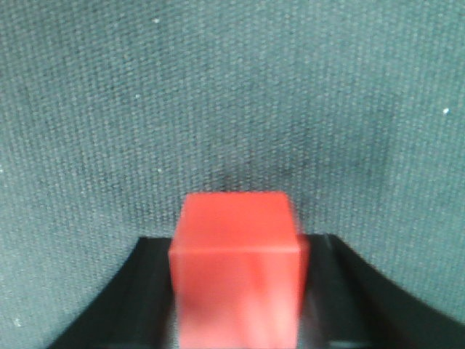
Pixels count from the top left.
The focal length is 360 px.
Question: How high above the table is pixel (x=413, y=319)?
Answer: ~6.9 centimetres

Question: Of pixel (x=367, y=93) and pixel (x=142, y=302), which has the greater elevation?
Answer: Pixel (x=142, y=302)

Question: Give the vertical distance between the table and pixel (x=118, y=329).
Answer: ~6.9 centimetres

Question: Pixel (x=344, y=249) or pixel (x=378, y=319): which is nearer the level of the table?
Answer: Pixel (x=344, y=249)

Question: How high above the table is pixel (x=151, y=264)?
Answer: ~4.7 centimetres

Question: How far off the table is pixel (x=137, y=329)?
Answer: ~6.9 centimetres

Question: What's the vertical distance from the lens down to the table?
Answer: ~11.9 centimetres

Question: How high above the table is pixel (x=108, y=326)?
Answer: ~6.8 centimetres

